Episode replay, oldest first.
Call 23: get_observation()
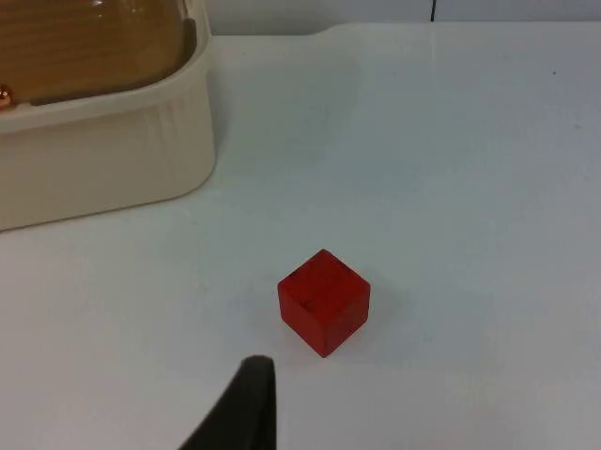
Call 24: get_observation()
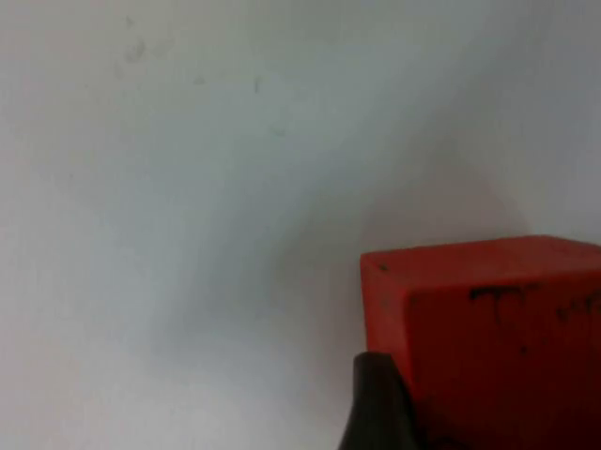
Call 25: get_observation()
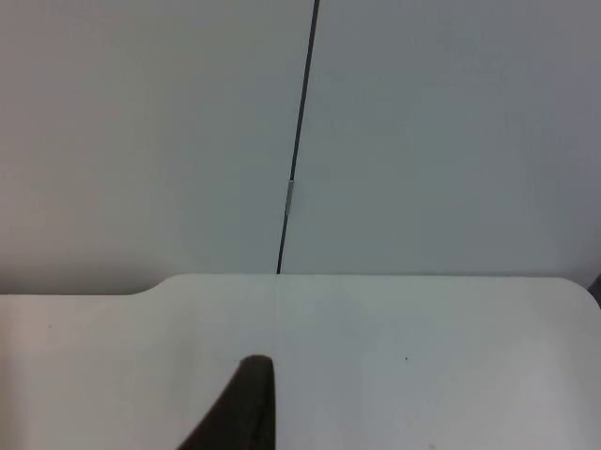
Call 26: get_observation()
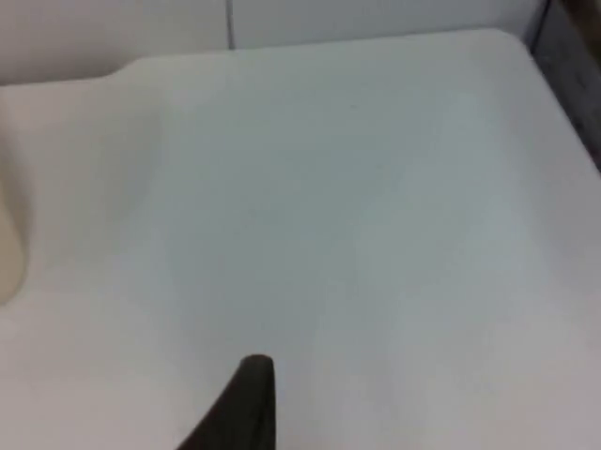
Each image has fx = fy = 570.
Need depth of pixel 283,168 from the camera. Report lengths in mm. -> 614 millimetres
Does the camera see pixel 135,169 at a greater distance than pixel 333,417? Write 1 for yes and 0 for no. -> 1
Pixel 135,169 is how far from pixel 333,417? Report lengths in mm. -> 326 millimetres
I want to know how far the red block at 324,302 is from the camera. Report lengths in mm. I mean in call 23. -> 399 millimetres
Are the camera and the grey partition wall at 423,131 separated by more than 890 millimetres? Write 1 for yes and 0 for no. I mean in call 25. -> 0
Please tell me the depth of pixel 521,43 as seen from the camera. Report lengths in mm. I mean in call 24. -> 139 millimetres
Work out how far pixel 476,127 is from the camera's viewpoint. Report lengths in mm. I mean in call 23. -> 585 millimetres
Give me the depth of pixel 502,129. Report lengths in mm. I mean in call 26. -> 657 millimetres
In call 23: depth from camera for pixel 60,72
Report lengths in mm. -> 424 millimetres
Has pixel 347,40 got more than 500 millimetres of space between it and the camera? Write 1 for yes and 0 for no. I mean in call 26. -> 1
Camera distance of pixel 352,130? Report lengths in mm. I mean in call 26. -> 648 millimetres
